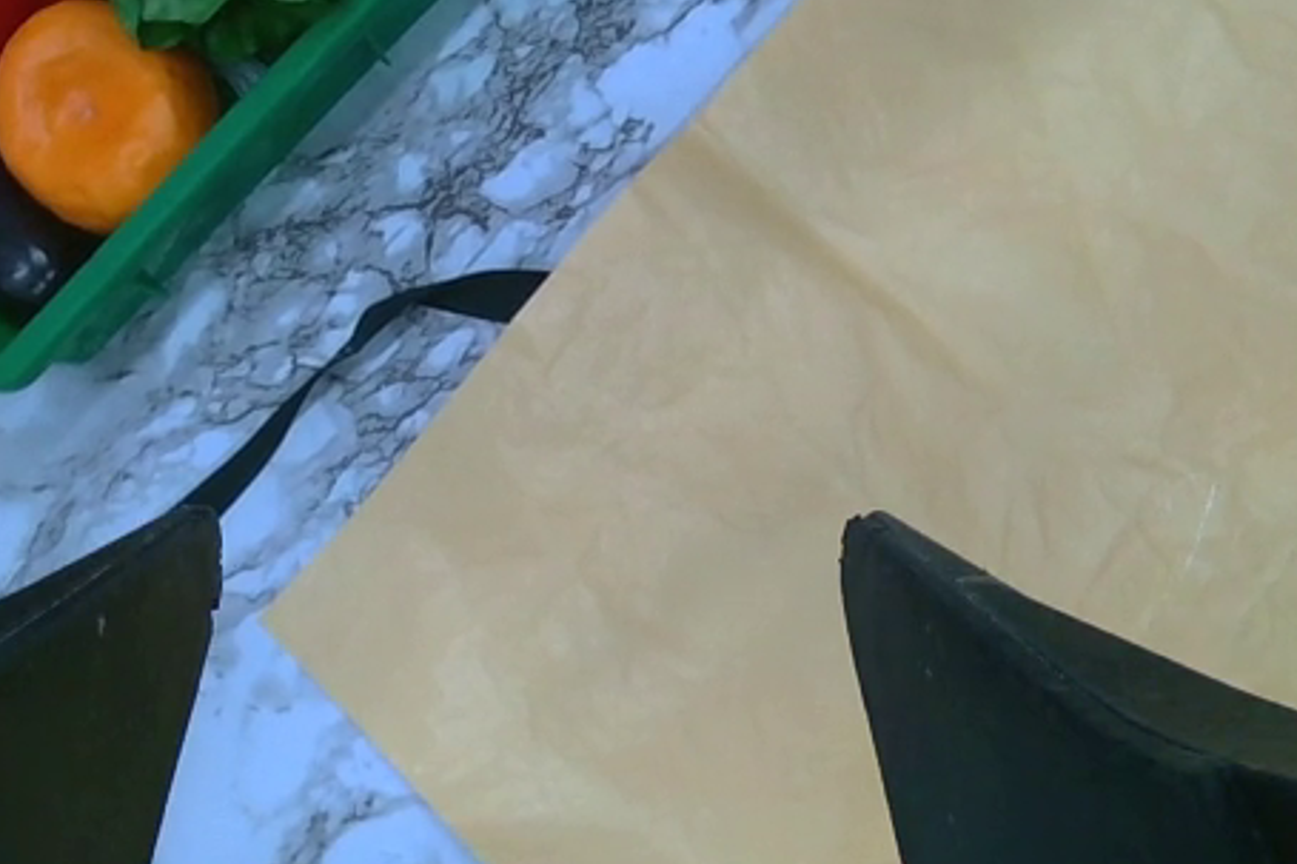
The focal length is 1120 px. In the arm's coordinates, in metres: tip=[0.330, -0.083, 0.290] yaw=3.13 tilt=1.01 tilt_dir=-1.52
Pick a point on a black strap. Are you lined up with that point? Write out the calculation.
Black strap: pixel (480, 295)
Spot straight below the gripper: (634, 539)
Offset right in the image ≈ -0.059 m
Offset up in the image ≈ 0.093 m
Image right, in the arm's axes = (cos(yaw), sin(yaw)) = (cos(3.13), sin(3.13)) = (-1.000, 0.012)
Image up, in the arm's axes = (-sin(yaw), cos(yaw)) = (-0.012, -1.000)
Move = offset right × image right + offset up × image up = -0.059 × (-1.000, 0.012) + 0.093 × (-0.012, -1.000) = (0.058, -0.094) m
New position = tip + move = (0.330, -0.083) + (0.058, -0.094) = (0.388, -0.177) m
Length of the move = √(0.058² + (-0.094)²) = 0.110 m
Lined up (within 0.02 m)? 0.110 ≥ 0.02, so no
